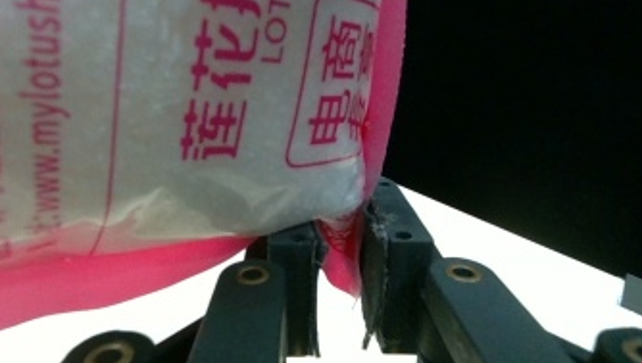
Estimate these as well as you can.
| farthest of the spot at column 589, row 306 and the pouch @ column 129, row 93 | The spot at column 589, row 306. |
| the spot at column 183, row 312 distance from lens | 19.1 centimetres. |
| the spot at column 385, row 244 distance to camera | 7.7 centimetres. |
| dist the spot at column 385, row 244 to the pouch @ column 129, row 93 | 4.9 centimetres. |
| line length the spot at column 254, row 100 to the spot at column 235, row 93 | 0.3 centimetres. |
| estimated depth of the spot at column 147, row 154 | 6.0 centimetres. |
